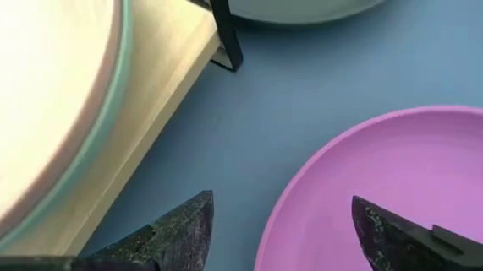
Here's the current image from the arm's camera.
How far to the side of the end effector does the pale blue plate at (97, 135) lie? (in millimeters) Number only. Use signs: + is right.
Answer:
-62
Per the end effector's camera, does it need to go up or down to point at the pale blue plate at (97, 135)?
Answer:
up
Along the hand's own axes, what displacement gets it to the pink plate at (426, 159)? (in millimeters) Number only. Positive means right and down and forward.
Answer:
+84, +0, +41
